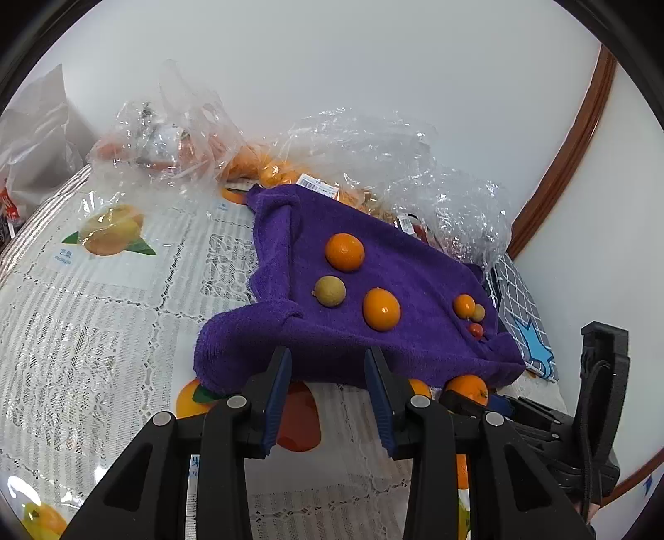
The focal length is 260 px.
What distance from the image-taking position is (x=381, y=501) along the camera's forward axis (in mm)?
113

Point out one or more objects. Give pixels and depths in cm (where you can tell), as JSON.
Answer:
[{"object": "towel", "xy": [408, 277], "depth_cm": 32.5}, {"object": "lace tablecloth", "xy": [104, 312]}]

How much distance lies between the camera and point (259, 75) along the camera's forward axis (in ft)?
0.935

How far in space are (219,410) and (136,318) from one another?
0.334 feet

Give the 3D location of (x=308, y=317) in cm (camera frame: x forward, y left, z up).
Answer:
(19.4, 1.5, -2.2)

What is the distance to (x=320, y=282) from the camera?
8.07 inches

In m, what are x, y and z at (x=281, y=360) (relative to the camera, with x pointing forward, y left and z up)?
(0.102, 0.019, -0.030)

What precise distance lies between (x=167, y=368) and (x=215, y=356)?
31 millimetres

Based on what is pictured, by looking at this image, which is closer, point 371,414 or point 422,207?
point 371,414

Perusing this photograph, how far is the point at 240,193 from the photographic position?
283 millimetres

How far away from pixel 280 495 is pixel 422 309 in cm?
24.4

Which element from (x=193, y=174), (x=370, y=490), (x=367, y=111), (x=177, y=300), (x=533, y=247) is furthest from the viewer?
(x=533, y=247)

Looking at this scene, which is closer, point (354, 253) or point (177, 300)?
point (177, 300)

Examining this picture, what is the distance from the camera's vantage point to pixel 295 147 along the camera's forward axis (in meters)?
0.328

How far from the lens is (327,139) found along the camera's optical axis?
0.347 metres

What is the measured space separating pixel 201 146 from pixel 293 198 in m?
0.123

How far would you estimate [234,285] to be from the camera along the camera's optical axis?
0.186 metres

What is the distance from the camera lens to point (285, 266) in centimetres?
17.3
